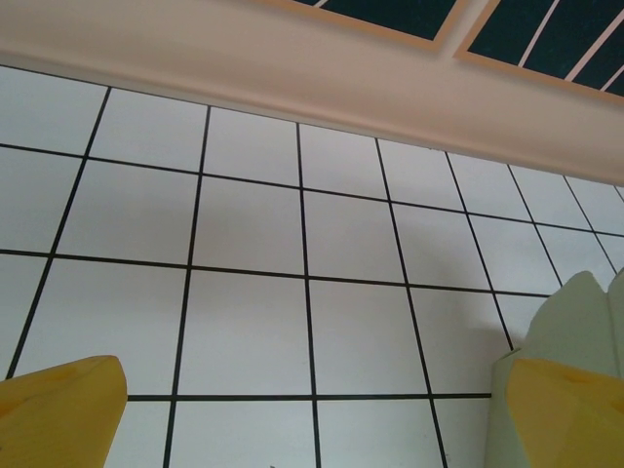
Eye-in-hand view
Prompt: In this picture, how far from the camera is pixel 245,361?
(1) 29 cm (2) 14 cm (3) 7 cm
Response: 1

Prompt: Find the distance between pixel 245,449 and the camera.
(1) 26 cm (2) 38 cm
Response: 1

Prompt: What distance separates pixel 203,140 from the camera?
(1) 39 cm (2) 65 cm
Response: 1

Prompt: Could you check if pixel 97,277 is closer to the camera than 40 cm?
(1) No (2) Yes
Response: 2

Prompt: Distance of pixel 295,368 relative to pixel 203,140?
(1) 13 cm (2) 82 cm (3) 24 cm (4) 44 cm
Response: 3

